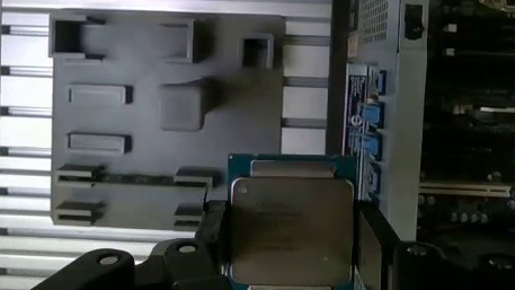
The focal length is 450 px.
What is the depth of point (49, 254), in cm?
44.0
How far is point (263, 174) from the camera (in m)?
0.158
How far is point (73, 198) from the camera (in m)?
0.426
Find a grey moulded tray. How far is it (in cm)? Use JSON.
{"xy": [161, 95], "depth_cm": 28.4}
